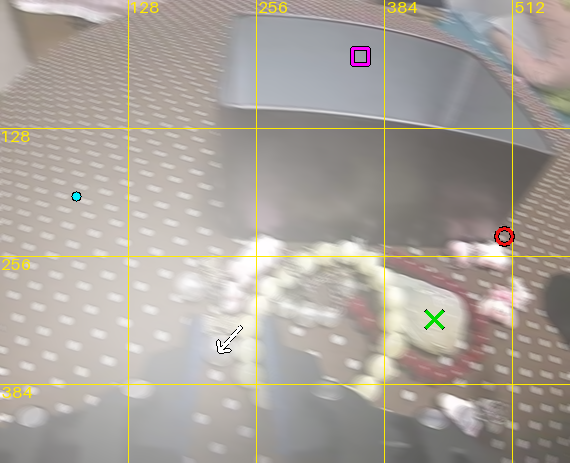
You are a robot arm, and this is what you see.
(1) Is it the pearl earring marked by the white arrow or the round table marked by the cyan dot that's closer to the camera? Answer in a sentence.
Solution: From the camera's viewpoint, the closer of the pearl earring marked by the white arrow and the round table marked by the cyan dot is the pearl earring.
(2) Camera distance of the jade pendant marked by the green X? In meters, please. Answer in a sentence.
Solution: The camera sees the jade pendant marked by the green X at a depth of 0.131 m.
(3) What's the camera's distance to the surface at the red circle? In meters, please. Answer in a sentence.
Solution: The surface at the red circle sits 0.179 m from the camera.
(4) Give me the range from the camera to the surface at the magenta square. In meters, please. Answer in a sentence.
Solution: Measured from the camera, the surface at the magenta square is 0.179 m away.
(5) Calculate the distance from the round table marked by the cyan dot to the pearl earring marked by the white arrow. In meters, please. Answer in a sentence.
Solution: distance from the round table marked by the cyan dot to the pearl earring marked by the white arrow is roughly 0.113 m
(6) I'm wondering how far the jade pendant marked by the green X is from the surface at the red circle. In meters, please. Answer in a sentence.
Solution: Measured in 3D, the distance from the surface at the red circle to the jade pendant marked by the green X is 0.091 m.
